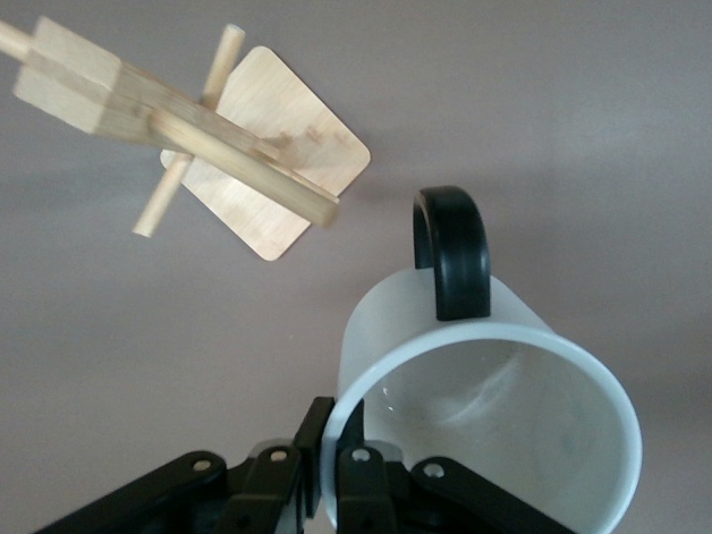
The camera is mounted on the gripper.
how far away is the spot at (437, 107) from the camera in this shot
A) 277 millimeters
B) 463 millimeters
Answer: B) 463 millimeters
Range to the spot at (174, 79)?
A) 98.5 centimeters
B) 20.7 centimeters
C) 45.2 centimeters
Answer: C) 45.2 centimeters
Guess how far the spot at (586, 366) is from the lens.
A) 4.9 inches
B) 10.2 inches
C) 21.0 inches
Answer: A) 4.9 inches
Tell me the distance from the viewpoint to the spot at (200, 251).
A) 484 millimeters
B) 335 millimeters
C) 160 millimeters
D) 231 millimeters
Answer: A) 484 millimeters
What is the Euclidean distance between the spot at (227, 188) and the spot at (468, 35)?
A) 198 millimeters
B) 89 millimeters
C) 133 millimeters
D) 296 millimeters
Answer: D) 296 millimeters
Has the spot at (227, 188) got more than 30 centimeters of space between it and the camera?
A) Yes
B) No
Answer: A) Yes
